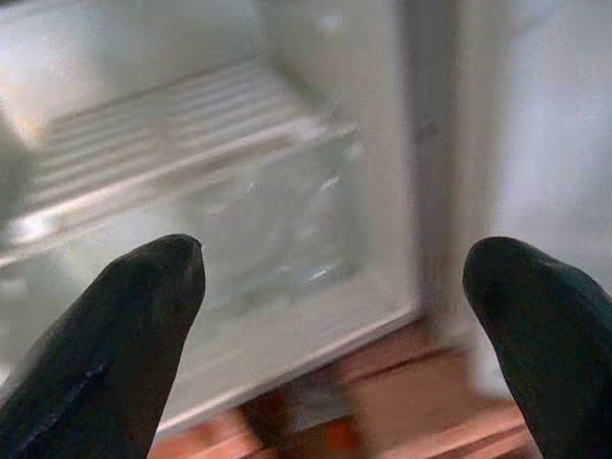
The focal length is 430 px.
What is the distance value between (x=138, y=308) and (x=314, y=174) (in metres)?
0.384

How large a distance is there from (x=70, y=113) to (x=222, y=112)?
205mm

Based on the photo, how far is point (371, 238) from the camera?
51.2 cm

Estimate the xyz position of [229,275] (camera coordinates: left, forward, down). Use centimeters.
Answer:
(8.8, 49.2, 5.3)

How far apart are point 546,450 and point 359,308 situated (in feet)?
1.468

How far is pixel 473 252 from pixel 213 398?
1.412 feet

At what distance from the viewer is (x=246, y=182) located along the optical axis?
42.0 cm

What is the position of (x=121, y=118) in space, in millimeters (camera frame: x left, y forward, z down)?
(201, 467, -121)

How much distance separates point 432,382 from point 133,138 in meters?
0.416

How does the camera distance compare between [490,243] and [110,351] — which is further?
[490,243]

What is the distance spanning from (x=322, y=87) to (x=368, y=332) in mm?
281

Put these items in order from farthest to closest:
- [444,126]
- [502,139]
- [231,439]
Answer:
[231,439], [444,126], [502,139]

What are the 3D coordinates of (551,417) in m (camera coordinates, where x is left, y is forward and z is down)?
(-0.042, 0.072, 0.032)

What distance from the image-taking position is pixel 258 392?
18.85 inches

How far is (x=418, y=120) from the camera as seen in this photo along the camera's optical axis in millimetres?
333

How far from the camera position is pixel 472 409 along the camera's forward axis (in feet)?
1.498

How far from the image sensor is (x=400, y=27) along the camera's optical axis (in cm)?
30.7

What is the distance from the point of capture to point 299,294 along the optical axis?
542mm

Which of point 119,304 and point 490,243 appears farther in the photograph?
point 490,243

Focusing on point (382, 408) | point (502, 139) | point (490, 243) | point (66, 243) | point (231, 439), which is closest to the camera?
point (490, 243)

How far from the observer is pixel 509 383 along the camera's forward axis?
8.7cm

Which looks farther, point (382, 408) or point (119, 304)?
point (382, 408)

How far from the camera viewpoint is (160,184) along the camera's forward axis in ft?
1.266
